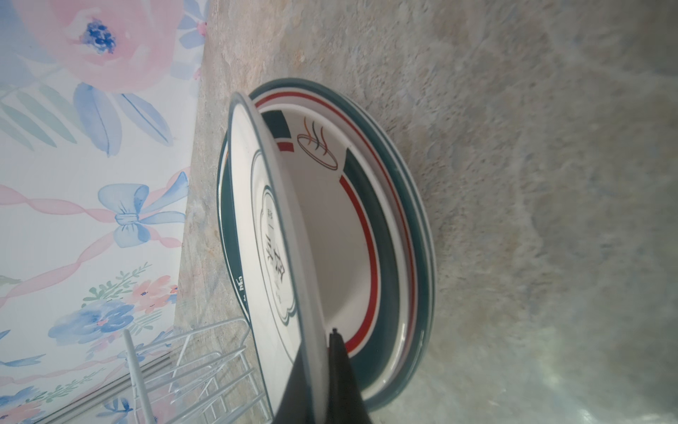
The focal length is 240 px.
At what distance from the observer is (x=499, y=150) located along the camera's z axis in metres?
0.096

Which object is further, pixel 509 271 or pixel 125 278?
pixel 125 278

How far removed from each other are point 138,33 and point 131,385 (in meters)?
0.973

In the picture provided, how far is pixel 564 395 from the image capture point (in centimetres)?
9.3

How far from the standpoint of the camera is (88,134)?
0.287 metres

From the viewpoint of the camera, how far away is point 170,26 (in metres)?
0.265

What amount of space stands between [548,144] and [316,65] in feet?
0.422

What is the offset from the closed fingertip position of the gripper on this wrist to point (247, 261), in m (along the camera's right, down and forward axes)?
(-0.058, -0.014, 0.096)

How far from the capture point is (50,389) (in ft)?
1.930

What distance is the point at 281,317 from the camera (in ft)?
0.472

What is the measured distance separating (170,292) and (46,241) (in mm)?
301

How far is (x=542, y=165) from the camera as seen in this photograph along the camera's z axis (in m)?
0.087

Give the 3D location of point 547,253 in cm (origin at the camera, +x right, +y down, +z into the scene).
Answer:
(8.7, 1.5, 9.0)

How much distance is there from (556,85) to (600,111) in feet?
0.048

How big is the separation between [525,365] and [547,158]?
0.081 m

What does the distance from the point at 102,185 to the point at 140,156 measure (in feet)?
0.214

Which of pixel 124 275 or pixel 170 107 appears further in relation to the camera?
pixel 124 275

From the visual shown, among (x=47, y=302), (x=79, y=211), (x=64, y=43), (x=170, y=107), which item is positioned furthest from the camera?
(x=47, y=302)

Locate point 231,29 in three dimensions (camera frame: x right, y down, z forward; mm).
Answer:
(-81, -157, 217)

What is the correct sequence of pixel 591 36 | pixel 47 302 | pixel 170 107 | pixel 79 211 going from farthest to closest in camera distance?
1. pixel 47 302
2. pixel 79 211
3. pixel 170 107
4. pixel 591 36

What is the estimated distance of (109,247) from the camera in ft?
1.354

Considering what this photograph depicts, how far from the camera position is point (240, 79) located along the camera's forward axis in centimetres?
22.0

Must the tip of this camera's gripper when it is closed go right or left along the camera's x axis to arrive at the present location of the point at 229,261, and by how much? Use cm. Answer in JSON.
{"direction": "left", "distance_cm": 8.2}

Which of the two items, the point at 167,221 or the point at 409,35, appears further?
the point at 167,221

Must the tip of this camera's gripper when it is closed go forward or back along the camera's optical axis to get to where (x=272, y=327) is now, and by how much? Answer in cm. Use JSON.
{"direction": "forward", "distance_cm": 6.9}

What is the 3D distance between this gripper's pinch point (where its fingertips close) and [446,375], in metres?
0.081

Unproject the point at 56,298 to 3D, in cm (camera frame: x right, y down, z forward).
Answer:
(-46.7, 14.2, 41.8)
